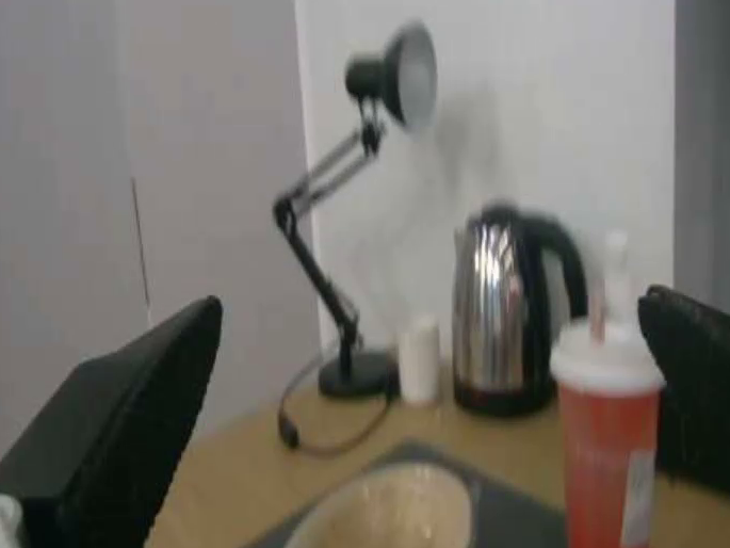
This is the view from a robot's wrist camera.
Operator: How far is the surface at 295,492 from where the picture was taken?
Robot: Somewhere near 678 millimetres.
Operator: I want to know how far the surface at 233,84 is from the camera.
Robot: I'd say 1189 millimetres.
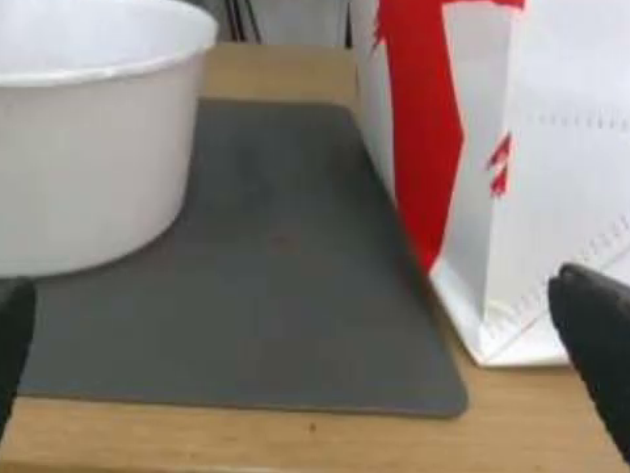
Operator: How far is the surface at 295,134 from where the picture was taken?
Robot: Somewhere near 561 millimetres.
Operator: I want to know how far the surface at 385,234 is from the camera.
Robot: I'd say 426 millimetres.
